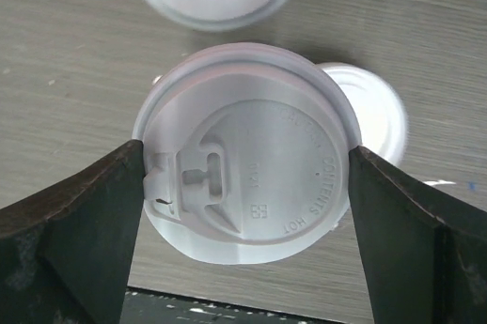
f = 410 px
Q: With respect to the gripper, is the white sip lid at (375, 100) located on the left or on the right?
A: Confirmed: right.
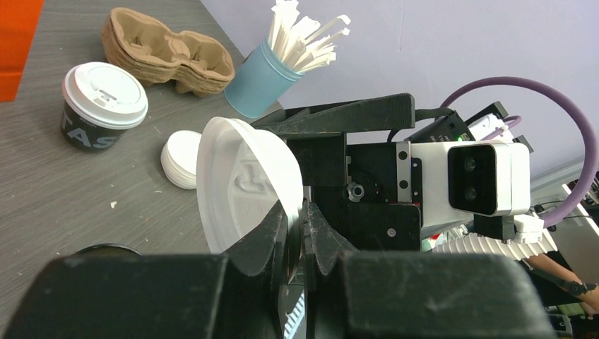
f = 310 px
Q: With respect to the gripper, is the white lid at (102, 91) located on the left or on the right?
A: Confirmed: left.
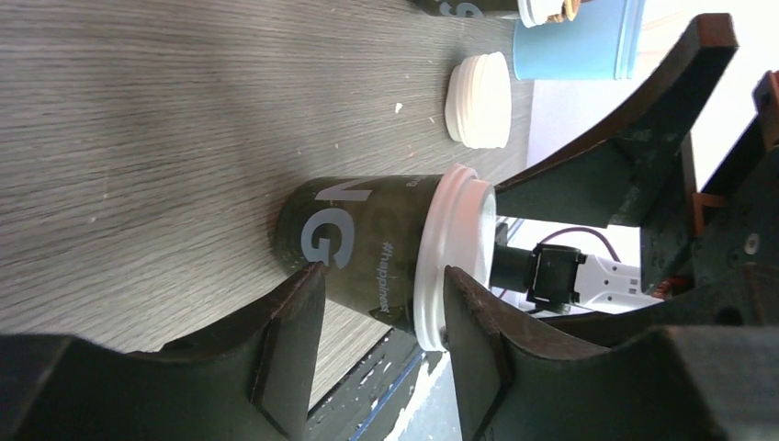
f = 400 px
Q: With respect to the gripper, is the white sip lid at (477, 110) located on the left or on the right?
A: Confirmed: right.
